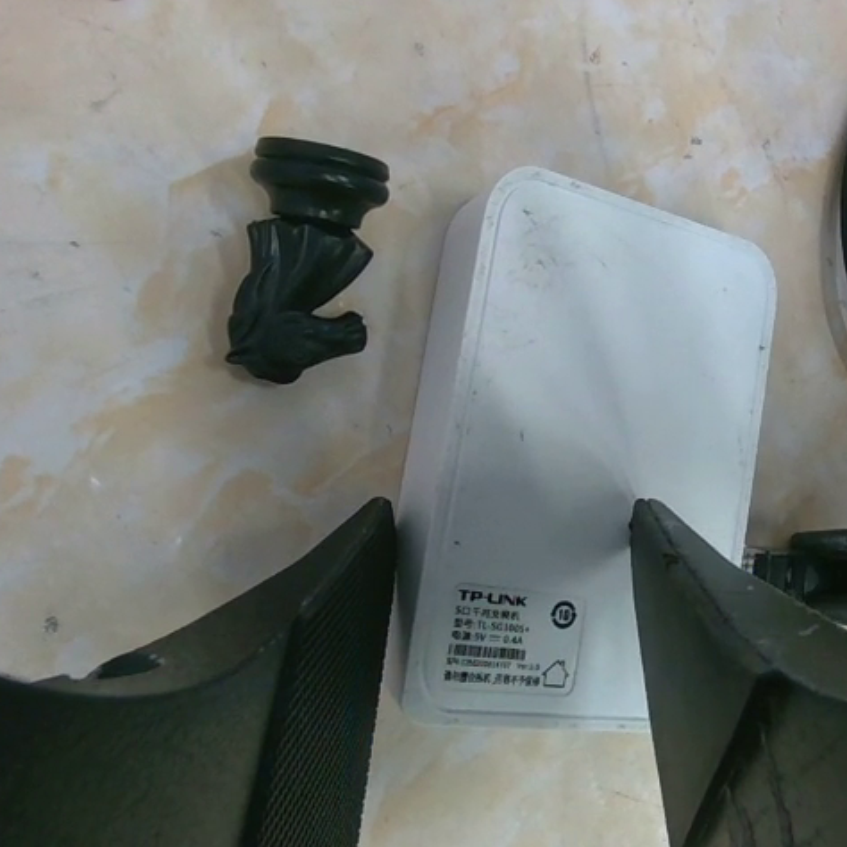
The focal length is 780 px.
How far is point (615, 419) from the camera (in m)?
0.15
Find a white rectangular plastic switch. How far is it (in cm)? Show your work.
Pixel: (604, 304)
Edges: (539, 725), (622, 199)
Size in pixels = √((622 − 539)² + (725 − 199)²) = 533 px
Actual size ≈ 10.1 cm
Depth = focal length × actual size ÷ size in pixels = 780 × 10.1 ÷ 533 = 14.8 cm
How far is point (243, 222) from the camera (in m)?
0.14
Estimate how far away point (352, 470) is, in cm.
15.1
